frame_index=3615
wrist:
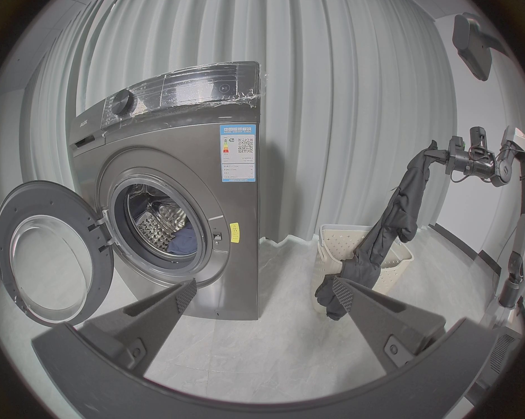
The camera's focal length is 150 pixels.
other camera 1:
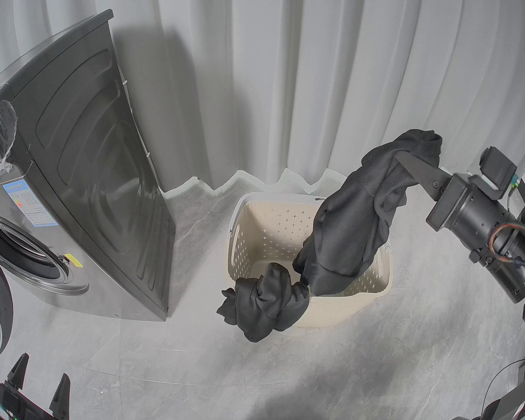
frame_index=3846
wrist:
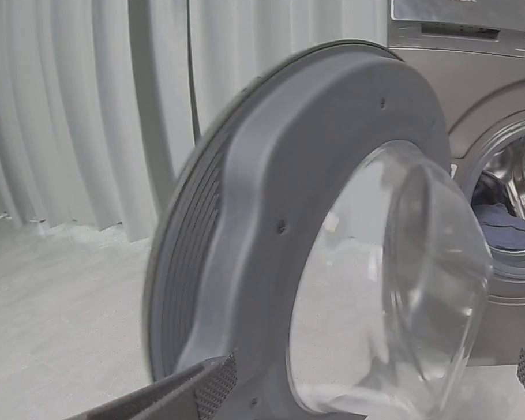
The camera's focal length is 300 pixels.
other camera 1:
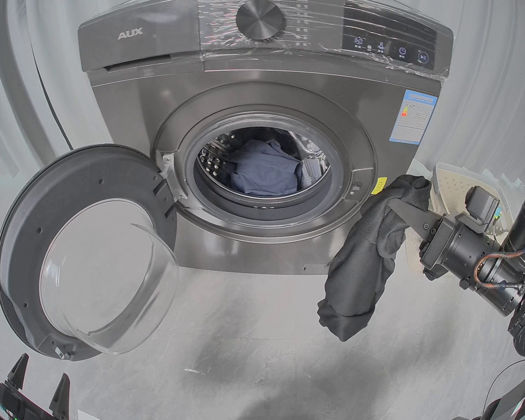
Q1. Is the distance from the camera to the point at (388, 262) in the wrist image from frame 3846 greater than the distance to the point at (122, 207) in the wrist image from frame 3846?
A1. nope

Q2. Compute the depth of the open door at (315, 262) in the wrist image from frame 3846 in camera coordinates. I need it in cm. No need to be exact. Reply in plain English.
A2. The open door at (315, 262) in the wrist image from frame 3846 sits about 19 centimetres away.

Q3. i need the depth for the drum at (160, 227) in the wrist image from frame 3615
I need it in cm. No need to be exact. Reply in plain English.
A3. The depth is 63 centimetres.

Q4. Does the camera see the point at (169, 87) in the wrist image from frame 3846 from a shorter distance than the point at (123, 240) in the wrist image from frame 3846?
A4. yep

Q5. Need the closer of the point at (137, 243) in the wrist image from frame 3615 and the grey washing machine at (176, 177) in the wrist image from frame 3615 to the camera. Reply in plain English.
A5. Pretty sure it's the grey washing machine at (176, 177) in the wrist image from frame 3615.

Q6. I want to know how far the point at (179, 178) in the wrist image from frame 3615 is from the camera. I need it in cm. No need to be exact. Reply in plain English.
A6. I'd estimate 29 centimetres.

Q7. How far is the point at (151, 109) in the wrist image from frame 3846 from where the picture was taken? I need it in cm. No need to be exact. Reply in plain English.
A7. 119 centimetres, roughly.

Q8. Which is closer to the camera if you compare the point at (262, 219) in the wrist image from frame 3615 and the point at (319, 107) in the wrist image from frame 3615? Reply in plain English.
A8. Should be the point at (319, 107) in the wrist image from frame 3615.

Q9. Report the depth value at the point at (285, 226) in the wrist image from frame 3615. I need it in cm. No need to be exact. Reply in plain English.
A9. The camera is 103 centimetres from the point at (285, 226) in the wrist image from frame 3615.

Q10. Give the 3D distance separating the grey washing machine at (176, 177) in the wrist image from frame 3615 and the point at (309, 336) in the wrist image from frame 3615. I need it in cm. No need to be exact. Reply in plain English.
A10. Looks like 73 centimetres.

